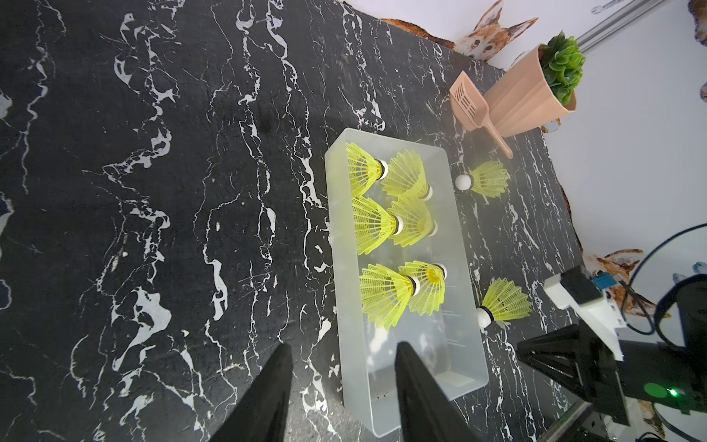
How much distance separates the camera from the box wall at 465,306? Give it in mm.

About 325 millimetres.

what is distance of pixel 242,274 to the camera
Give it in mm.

About 248 millimetres.

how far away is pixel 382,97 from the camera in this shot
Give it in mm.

About 404 millimetres.

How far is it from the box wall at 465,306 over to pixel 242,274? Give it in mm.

About 278 millimetres.

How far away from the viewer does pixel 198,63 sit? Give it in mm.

About 276 millimetres.

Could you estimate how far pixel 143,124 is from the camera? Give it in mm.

About 237 millimetres.

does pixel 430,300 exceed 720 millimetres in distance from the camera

No.

